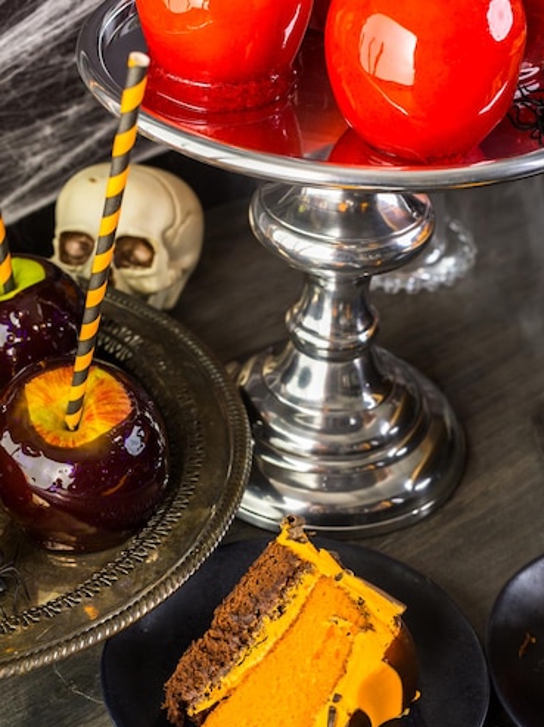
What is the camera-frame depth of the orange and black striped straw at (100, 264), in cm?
57.5
